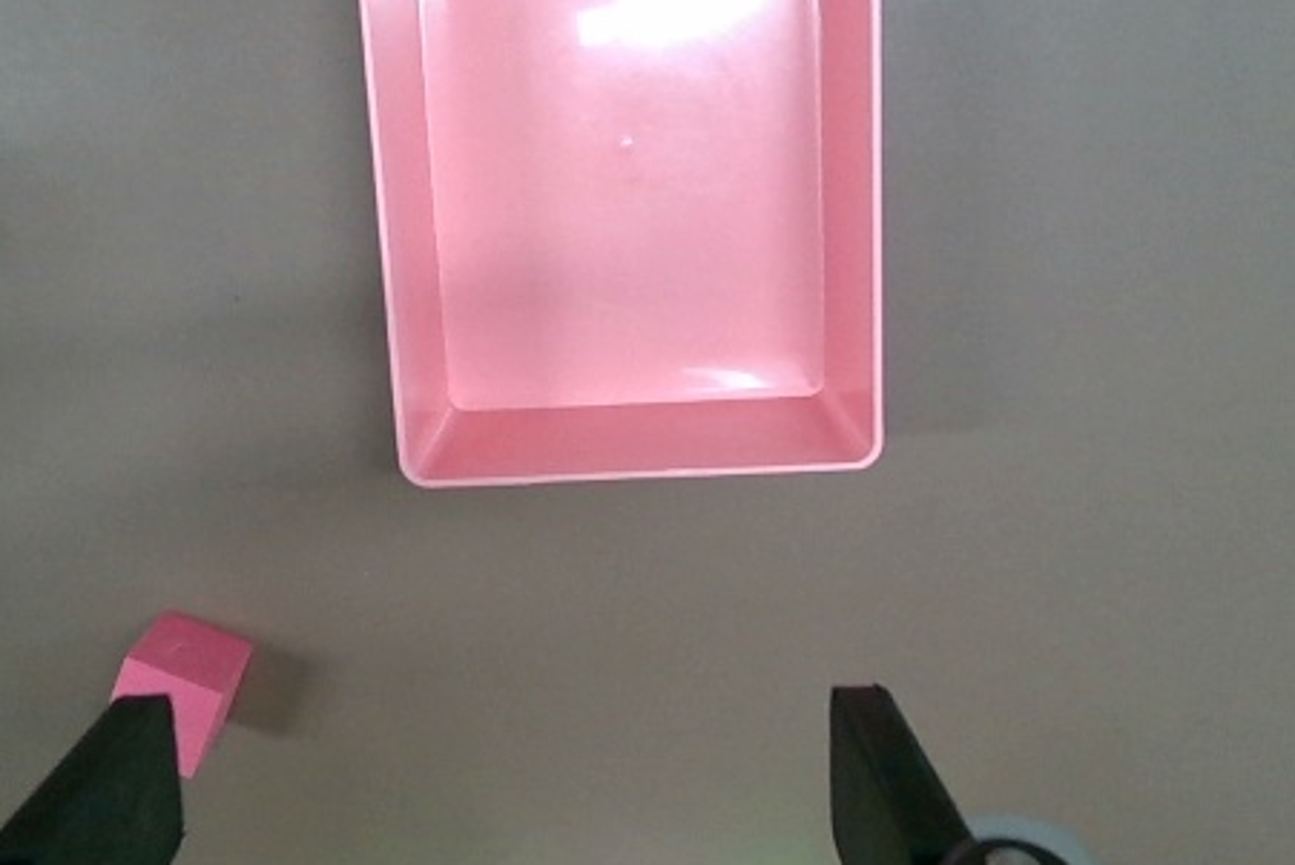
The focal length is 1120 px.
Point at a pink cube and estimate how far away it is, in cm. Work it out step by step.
Pixel: (190, 662)
Opposite edges: (124, 662), (224, 713)
Apparent span = sqrt((224 - 124)**2 + (713 - 662)**2) = 112 px
True span ~ 6.5 cm
Depth = focal length * true span / apparent span = 1120 * 6.5 / 112 = 65.0 cm
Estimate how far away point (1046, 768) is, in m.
0.692
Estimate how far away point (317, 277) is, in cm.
64.9
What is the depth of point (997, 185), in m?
0.624
